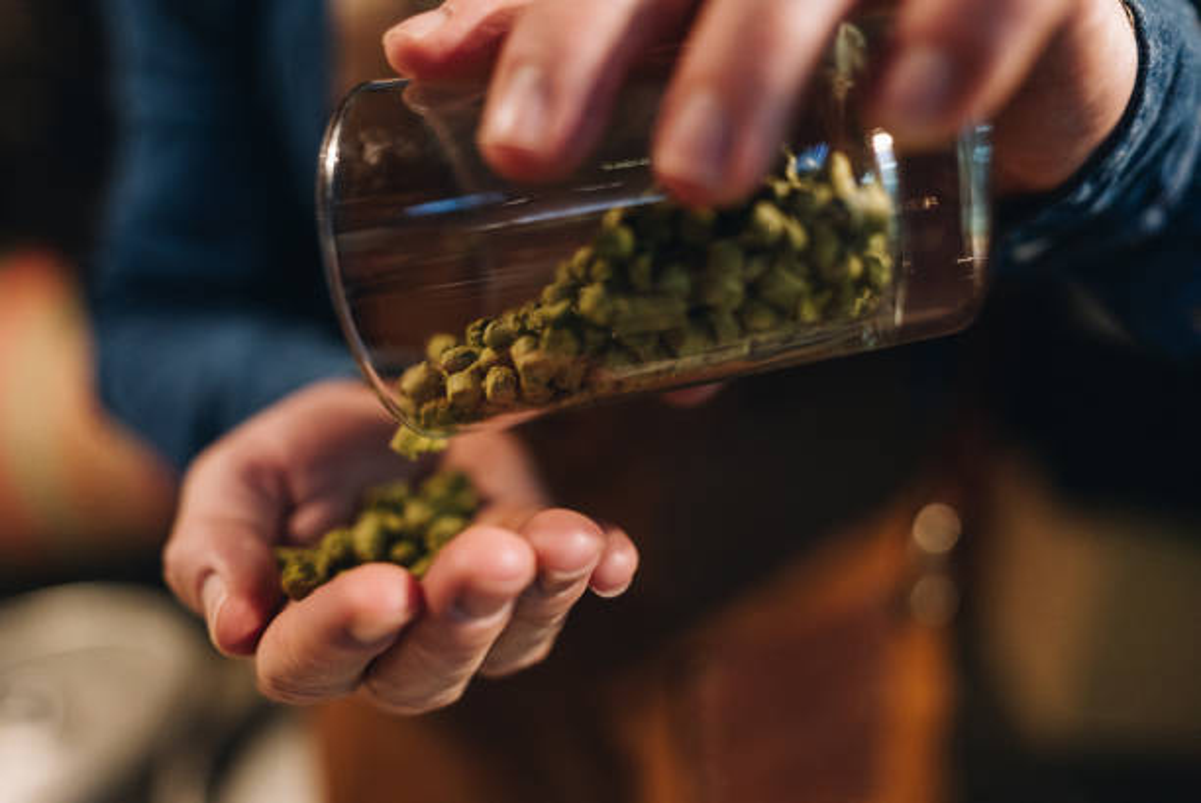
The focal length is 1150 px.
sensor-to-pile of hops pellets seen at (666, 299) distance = 18.5 cm
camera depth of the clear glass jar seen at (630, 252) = 18.5 cm
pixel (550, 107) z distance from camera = 16.0 cm
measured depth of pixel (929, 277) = 20.4 cm
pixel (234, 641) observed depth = 21.3 cm
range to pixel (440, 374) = 20.5 cm
